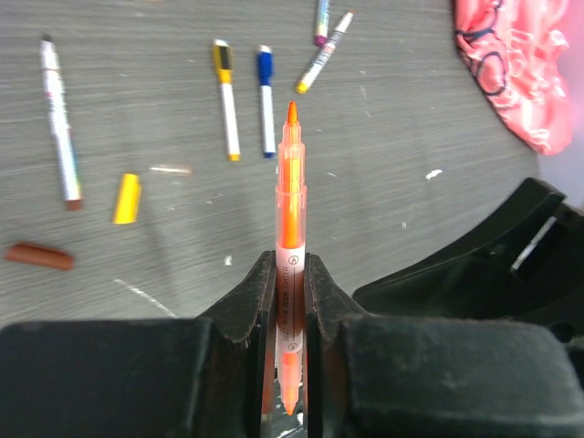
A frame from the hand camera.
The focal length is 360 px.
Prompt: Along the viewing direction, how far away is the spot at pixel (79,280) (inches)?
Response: Somewhere near 10.9 in.

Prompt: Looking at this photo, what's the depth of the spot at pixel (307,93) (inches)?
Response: Roughly 15.3 in.

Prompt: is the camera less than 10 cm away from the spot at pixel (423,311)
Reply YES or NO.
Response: NO.

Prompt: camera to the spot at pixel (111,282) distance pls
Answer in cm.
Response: I'd estimate 28.7 cm.

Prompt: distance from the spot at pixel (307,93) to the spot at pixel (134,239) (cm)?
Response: I'd say 23.3 cm.

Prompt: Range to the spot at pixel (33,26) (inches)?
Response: The depth is 10.6 in.

